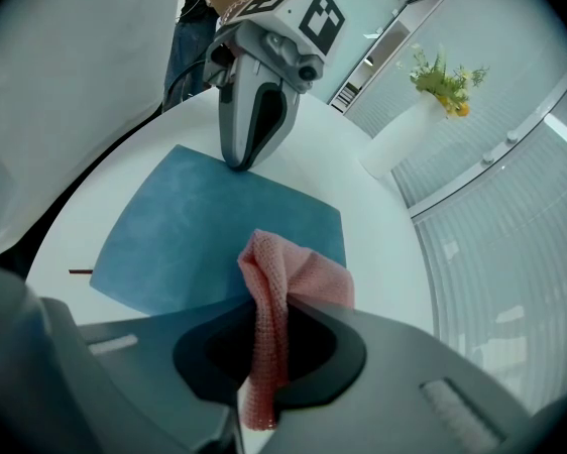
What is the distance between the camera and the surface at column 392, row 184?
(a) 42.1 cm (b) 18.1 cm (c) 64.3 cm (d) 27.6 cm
(a)
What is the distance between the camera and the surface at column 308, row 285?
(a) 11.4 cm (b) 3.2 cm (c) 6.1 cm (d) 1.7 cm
(a)
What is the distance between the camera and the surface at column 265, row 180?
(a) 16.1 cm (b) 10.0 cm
(a)
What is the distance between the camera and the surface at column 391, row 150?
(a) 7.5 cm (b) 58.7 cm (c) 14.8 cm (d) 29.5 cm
(d)
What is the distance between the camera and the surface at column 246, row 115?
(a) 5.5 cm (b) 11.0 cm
(b)
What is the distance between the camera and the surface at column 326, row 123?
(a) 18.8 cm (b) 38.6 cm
(b)
